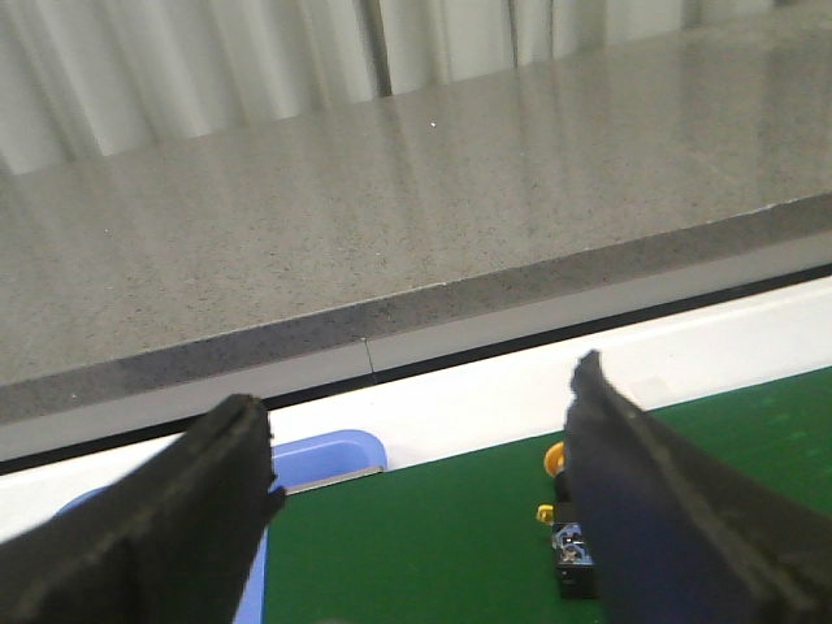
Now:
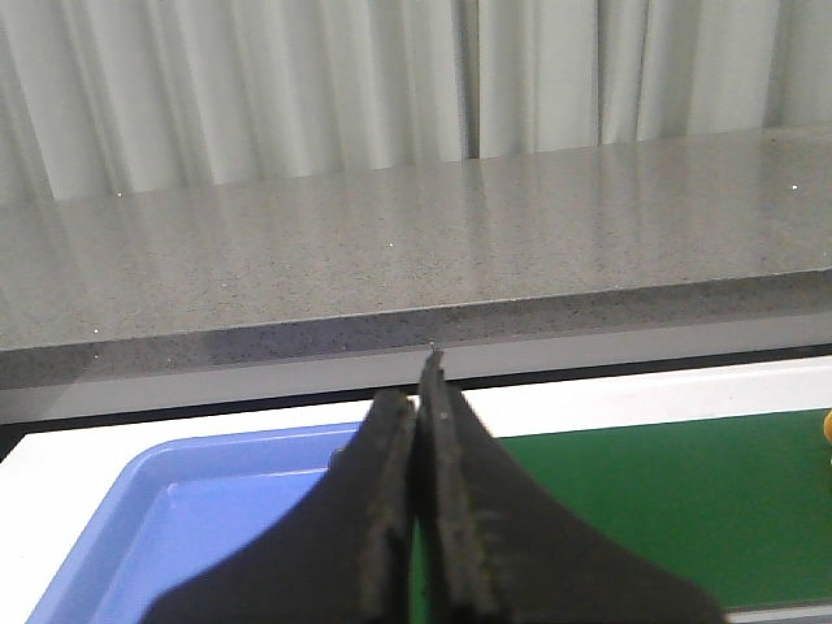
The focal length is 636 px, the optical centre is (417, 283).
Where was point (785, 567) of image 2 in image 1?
hidden
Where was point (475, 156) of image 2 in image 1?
[387, 93]
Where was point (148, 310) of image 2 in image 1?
[41, 340]
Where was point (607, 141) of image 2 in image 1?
[524, 61]
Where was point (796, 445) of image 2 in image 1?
[743, 432]
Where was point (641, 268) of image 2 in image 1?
[572, 228]
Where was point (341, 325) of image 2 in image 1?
[261, 335]
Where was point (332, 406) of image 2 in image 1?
hidden
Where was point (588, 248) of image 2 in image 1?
[515, 207]
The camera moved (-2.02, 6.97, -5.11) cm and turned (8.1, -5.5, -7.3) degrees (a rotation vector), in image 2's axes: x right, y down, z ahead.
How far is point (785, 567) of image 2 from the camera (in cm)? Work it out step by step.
In image 1: hidden, so can't triangulate
Estimated depth ≈ 32.7 cm
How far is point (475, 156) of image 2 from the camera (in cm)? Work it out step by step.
In image 1: (387, 93)
Lens distortion: small
Corrected for the turn = (387, 93) rotated by (-8.1, 5.5, 7.3) degrees = (466, 189)
Shift in y = 189 - 156 = 33 px
Pixels from centre = 189 - 283 = -94 px
Depth = (focal length × move down - pixels from centre × move ahead) / shift = (636 × 6.97 - (-94) × (-5.11)) / 33 = (4432.92 - 480.34) / 33 = 3952.58 / 33 = 119.8 cm
